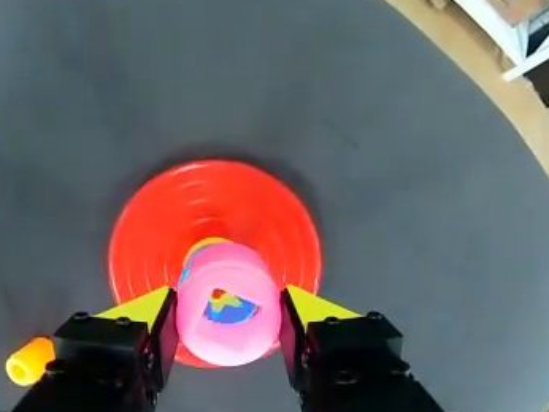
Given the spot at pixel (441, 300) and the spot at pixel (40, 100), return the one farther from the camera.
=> spot at pixel (441, 300)
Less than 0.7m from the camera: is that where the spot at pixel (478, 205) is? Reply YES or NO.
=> YES
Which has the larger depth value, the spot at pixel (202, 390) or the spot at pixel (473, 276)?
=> spot at pixel (473, 276)
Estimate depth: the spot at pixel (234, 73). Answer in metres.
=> 0.285
